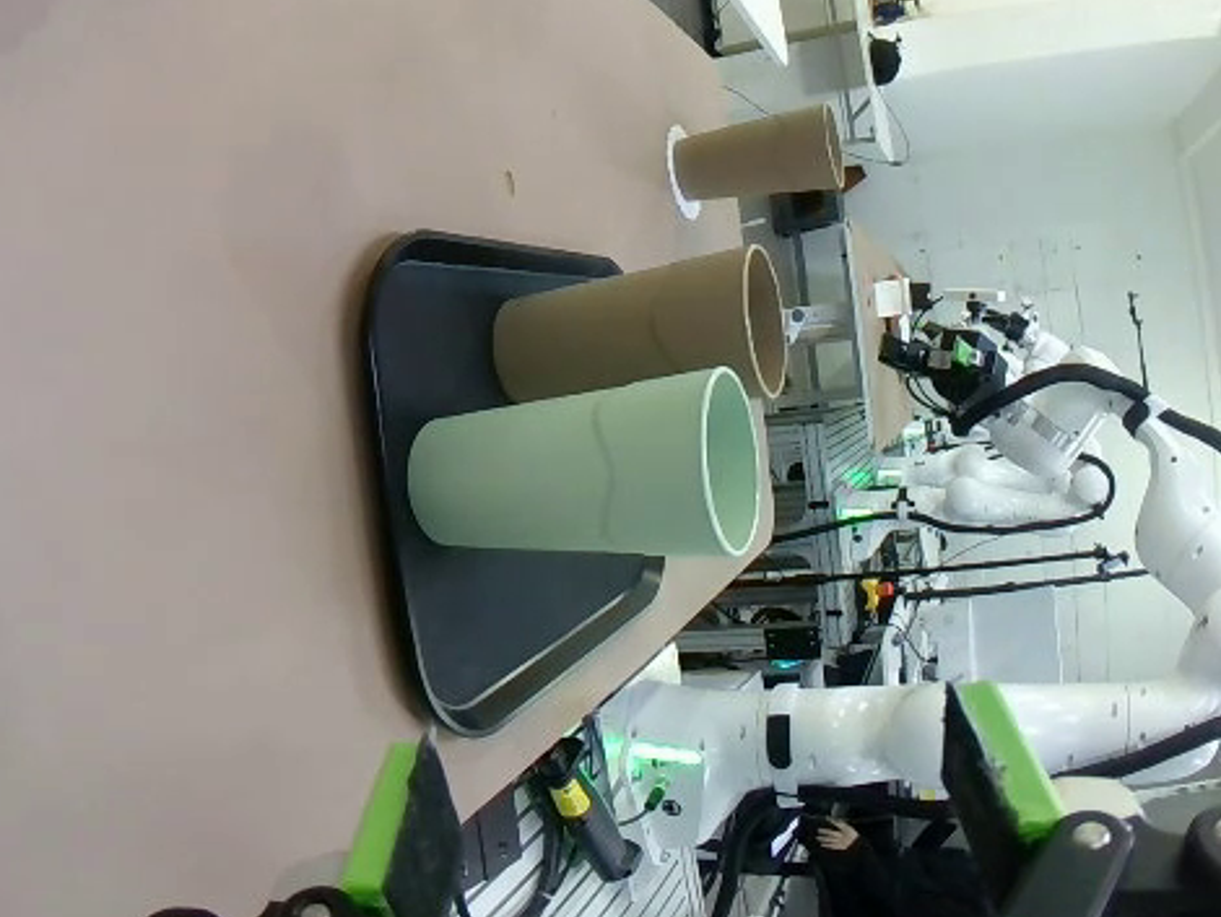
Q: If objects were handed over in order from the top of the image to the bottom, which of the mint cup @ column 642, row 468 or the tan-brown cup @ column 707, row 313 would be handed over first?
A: the tan-brown cup
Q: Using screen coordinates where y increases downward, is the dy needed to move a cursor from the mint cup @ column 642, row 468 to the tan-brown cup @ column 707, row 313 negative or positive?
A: negative
